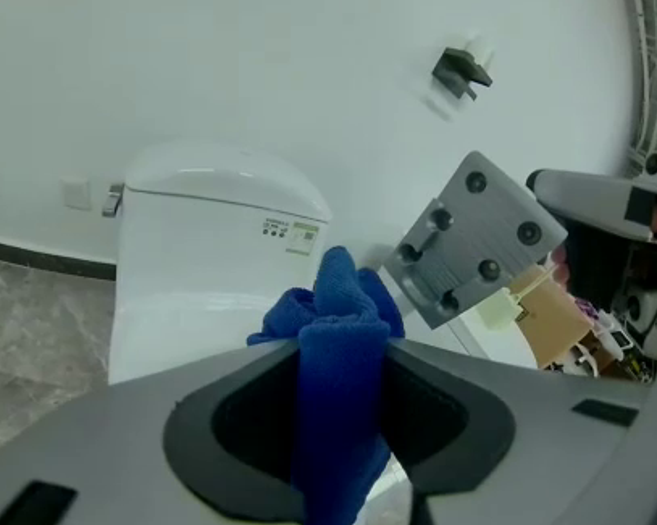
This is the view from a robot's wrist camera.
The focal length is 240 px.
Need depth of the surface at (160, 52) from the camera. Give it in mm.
About 329 millimeters.

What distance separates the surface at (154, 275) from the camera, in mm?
About 386 millimeters.

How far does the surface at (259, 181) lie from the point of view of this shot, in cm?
About 37.4 centimeters.

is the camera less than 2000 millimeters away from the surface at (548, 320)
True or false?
True.

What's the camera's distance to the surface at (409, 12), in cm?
About 39.4 centimeters.

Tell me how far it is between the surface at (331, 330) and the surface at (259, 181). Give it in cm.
About 34.0 centimeters.

